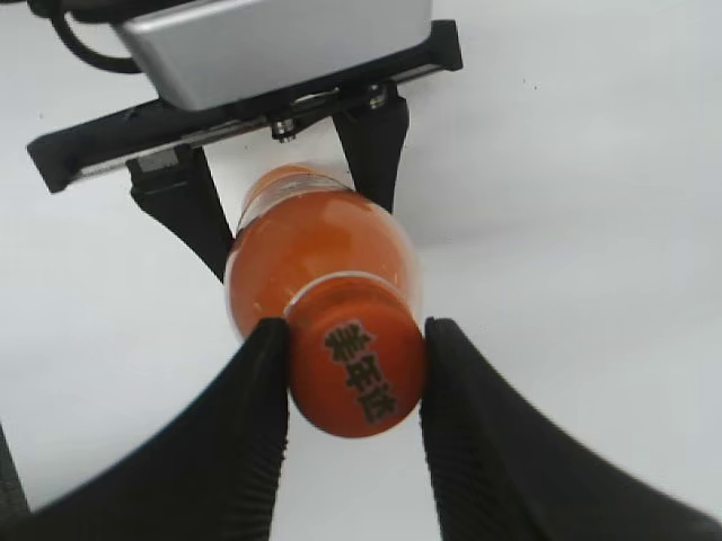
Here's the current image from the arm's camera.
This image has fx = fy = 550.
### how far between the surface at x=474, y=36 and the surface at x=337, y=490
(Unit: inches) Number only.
12.2

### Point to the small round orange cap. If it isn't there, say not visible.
x=359, y=373

